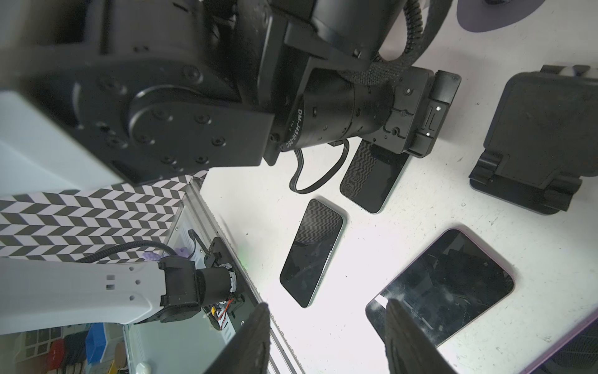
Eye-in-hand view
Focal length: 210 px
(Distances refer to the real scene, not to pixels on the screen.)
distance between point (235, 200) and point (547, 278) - 0.48 m
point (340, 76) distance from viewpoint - 0.13 m
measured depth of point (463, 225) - 0.22 m
